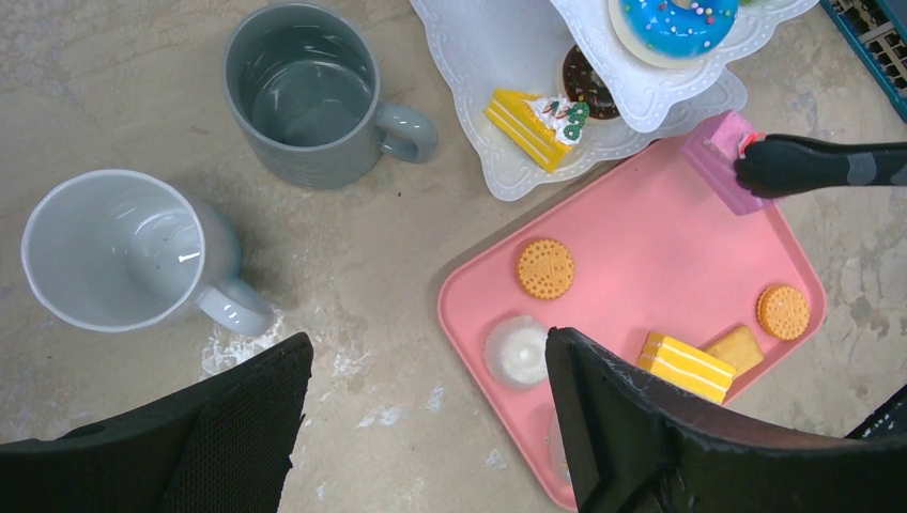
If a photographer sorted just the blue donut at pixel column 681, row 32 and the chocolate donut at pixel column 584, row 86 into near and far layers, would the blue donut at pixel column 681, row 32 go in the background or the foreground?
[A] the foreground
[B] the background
A
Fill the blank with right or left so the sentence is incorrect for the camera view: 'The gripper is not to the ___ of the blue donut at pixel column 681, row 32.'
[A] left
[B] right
A
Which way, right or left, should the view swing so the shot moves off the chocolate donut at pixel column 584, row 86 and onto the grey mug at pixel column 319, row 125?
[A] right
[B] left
B
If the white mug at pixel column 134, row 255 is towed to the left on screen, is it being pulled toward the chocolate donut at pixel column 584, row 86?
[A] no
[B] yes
A
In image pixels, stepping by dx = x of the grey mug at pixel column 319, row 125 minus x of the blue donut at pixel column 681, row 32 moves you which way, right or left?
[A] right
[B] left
B
